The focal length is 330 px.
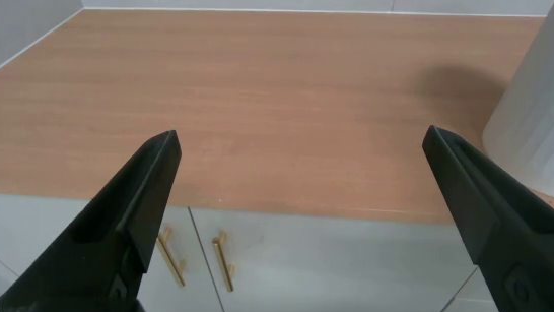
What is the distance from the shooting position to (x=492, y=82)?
0.554 metres

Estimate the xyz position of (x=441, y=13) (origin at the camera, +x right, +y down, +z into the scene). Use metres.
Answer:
(0.402, -0.346, 0.784)

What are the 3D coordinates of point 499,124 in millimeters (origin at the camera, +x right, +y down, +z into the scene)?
(283, -40, 408)

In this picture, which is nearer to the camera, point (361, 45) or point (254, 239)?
point (254, 239)

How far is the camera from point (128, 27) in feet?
2.447

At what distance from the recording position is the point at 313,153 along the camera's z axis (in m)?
0.432

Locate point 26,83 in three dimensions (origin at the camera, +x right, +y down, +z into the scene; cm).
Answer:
(-44.5, -12.8, 58.0)

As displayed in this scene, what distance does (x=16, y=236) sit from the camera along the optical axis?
0.485 meters

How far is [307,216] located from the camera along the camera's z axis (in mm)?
382

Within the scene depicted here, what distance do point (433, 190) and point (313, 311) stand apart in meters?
0.397

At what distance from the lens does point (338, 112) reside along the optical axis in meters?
0.496

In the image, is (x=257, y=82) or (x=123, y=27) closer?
(x=257, y=82)

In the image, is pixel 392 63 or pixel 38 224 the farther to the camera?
pixel 392 63

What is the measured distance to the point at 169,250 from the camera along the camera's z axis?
479mm

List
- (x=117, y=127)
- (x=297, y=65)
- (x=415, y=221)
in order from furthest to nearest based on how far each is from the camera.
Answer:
(x=297, y=65) → (x=117, y=127) → (x=415, y=221)

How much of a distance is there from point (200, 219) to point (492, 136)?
15.41 inches

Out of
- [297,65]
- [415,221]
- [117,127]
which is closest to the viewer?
[415,221]

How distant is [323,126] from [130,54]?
0.429 m

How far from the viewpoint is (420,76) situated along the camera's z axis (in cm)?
57.1

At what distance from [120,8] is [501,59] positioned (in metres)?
0.886

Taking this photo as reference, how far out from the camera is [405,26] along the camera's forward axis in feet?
2.404

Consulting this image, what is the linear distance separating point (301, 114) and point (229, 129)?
0.362 feet

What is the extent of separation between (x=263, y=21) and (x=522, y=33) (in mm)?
579
